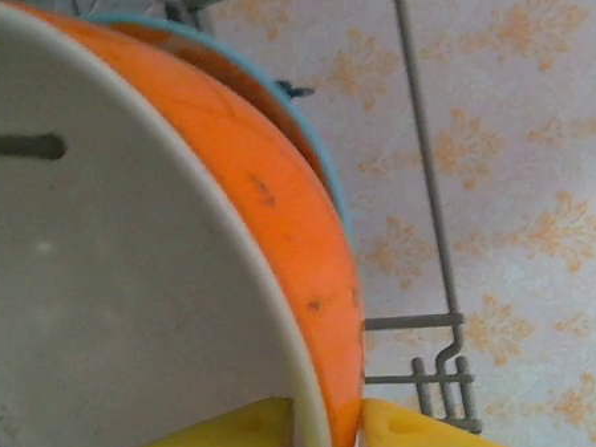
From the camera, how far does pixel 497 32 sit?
1.128ft

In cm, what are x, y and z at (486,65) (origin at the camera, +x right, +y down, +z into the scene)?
(13.0, -10.9, 35.1)

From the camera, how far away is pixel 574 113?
339 millimetres

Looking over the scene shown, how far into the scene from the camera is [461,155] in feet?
1.221

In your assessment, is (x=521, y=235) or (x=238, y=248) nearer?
(x=238, y=248)

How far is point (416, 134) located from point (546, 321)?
0.172 metres

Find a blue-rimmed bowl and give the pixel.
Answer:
[309,134]

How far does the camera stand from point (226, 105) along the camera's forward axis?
0.078 m

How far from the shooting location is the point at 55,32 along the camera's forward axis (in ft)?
0.223

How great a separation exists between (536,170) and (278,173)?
1.076 ft

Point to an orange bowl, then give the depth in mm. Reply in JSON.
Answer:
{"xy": [309, 234], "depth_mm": 78}

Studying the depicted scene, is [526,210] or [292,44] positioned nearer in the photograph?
[526,210]

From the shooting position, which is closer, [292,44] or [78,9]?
[78,9]

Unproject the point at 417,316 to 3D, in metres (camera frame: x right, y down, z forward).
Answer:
(0.097, 0.075, 0.414)

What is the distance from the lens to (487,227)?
0.378 m

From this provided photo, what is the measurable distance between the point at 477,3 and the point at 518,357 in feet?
0.864

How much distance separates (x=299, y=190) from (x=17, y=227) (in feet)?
0.292

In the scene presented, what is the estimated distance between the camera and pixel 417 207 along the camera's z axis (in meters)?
0.393

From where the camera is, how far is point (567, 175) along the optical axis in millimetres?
349
